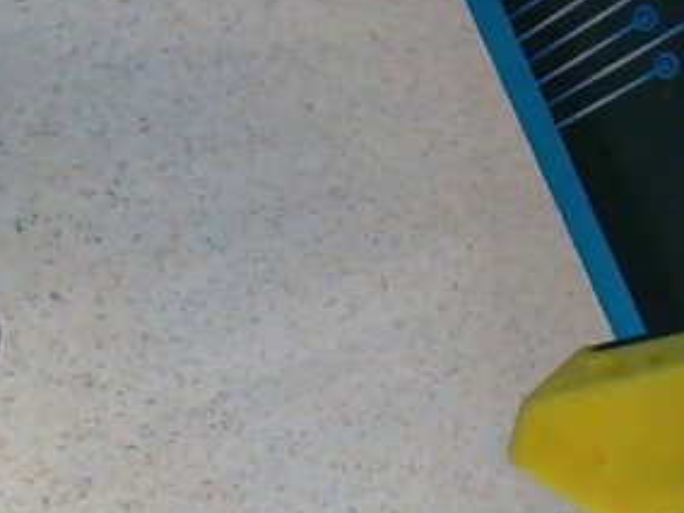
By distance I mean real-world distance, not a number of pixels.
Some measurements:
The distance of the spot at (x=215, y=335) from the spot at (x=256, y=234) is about six centimetres.
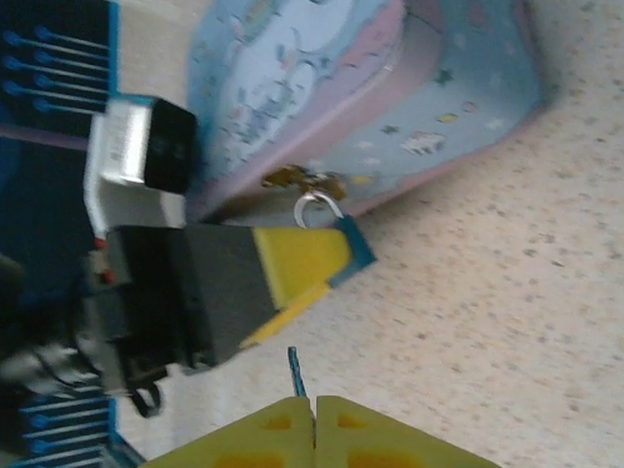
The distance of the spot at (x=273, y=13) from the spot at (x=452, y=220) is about twelve centimetres.
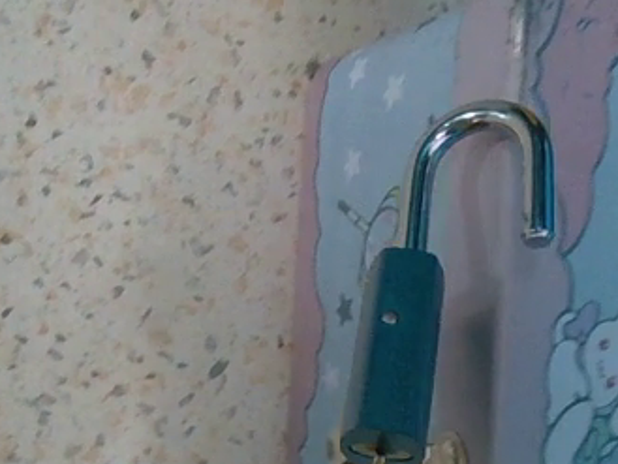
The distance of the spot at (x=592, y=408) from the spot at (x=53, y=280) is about ten centimetres.
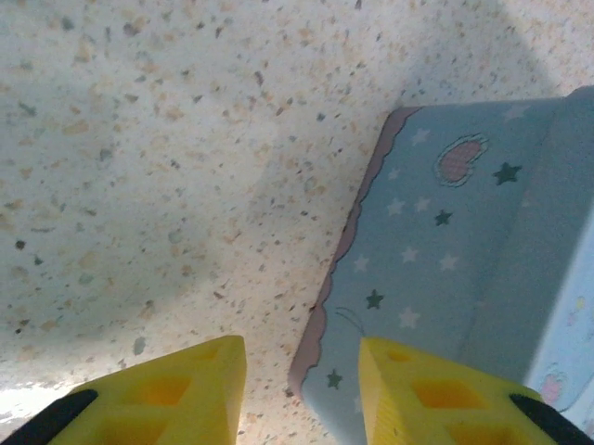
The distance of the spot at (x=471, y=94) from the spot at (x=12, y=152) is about seventeen centimetres.
